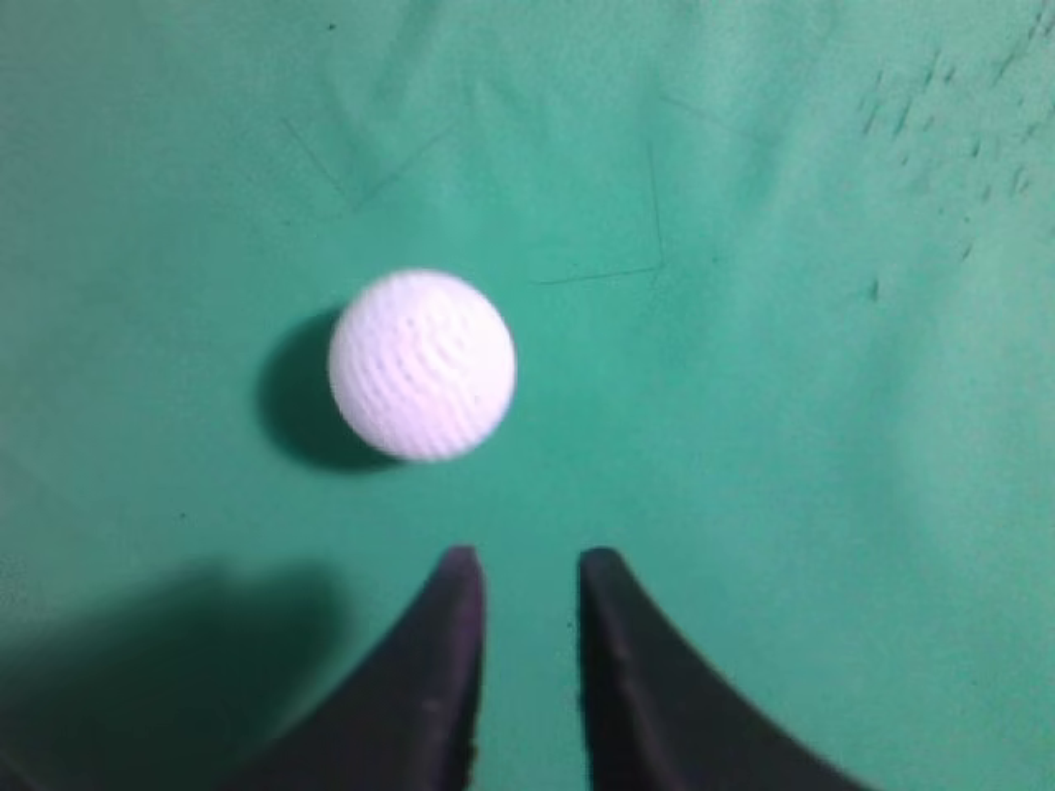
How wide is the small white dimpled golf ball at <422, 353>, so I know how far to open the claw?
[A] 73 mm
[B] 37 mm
B
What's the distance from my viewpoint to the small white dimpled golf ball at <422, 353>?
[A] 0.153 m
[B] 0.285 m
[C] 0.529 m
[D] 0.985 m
A
